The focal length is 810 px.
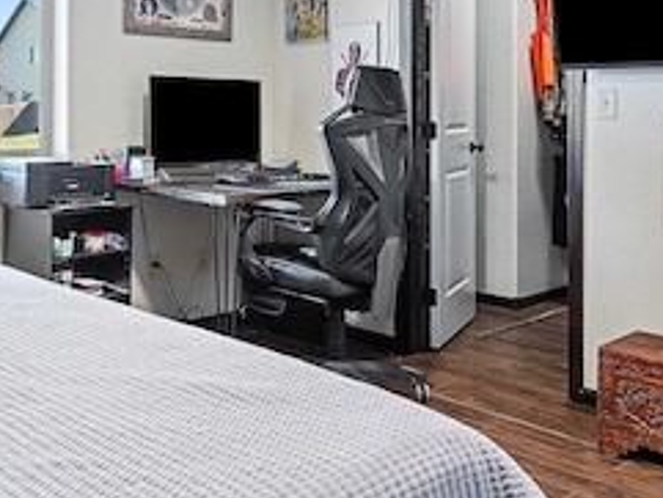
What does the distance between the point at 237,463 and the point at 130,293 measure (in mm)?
2663

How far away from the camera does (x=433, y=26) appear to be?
13.7 feet

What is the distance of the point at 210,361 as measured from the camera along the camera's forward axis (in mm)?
1674

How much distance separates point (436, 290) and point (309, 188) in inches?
37.5

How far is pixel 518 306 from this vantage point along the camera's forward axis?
5.39 m

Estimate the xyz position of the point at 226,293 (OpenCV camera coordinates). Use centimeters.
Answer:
(-58, 23, 442)

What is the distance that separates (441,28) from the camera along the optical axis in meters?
4.26

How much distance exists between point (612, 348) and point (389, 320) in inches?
50.4

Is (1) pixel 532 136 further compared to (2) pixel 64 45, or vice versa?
(1) pixel 532 136

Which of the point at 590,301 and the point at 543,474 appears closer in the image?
the point at 543,474

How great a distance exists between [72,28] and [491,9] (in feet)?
9.04

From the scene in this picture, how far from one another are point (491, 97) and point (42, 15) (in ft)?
9.51

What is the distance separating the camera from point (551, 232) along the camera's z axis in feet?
18.7

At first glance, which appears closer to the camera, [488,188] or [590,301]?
[590,301]

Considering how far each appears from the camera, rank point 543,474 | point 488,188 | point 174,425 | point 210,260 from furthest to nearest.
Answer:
point 488,188, point 210,260, point 543,474, point 174,425

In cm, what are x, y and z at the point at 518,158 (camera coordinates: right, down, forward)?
(111, -59, 532)

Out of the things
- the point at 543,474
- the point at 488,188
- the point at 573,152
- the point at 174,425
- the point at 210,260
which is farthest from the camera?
the point at 488,188

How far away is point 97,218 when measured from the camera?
3410 mm

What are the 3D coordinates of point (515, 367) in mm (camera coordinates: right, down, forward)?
(819, 522, 4207)

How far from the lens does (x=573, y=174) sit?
364 cm

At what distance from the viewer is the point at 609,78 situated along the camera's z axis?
3.48 metres

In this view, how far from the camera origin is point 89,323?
6.12 ft

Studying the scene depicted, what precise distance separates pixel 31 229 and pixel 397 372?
162 centimetres
